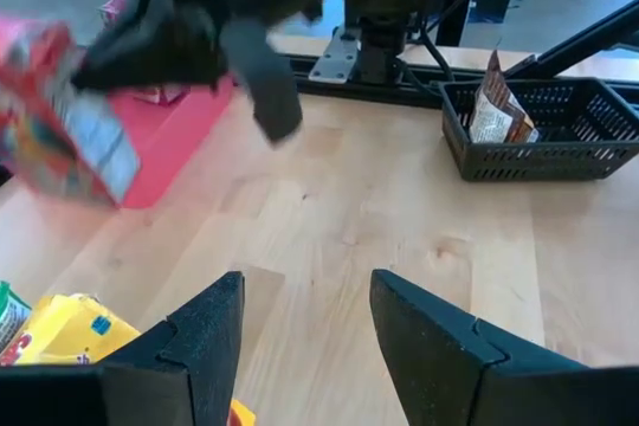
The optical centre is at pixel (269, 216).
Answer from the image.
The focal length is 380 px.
Relative to the gripper's fingertips, what are the x, y and z of the brown packet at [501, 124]? Camera axes x forward, y right, z down; units cm.
(22.4, 19.3, -10.0)
